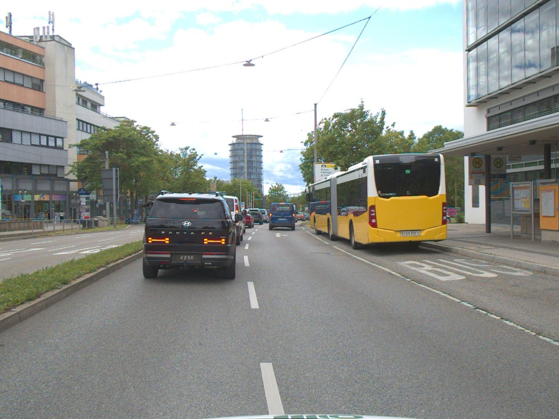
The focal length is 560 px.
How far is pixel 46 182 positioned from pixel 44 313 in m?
73.3

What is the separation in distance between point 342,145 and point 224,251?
25.4m

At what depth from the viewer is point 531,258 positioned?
1366cm

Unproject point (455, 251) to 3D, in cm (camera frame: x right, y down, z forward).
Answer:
(551, 127, 1761)

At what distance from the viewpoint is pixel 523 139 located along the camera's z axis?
61.0 feet

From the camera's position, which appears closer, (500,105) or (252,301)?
(252,301)

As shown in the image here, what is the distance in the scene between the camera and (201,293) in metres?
9.93

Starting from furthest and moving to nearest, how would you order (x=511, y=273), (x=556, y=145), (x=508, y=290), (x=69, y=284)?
(x=556, y=145)
(x=511, y=273)
(x=508, y=290)
(x=69, y=284)

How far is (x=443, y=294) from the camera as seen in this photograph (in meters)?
9.95

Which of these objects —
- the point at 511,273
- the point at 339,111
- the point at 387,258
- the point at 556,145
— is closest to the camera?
the point at 511,273

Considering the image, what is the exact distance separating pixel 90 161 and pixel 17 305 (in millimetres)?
66551

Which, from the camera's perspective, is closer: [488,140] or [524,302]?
[524,302]

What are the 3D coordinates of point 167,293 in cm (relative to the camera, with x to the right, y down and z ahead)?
(-198, 142, 1000)

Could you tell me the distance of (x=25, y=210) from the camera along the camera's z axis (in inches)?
2882

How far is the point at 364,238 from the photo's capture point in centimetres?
1896

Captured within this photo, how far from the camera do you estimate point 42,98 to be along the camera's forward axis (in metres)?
78.8

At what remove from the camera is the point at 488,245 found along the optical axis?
17300mm

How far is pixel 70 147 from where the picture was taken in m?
67.1

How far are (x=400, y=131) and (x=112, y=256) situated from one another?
39.2 meters

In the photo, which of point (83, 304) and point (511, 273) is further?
point (511, 273)

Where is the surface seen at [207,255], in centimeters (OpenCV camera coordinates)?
(-135, 83, 1060)

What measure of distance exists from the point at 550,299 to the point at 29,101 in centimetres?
7851

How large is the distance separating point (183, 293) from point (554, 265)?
8.01 m
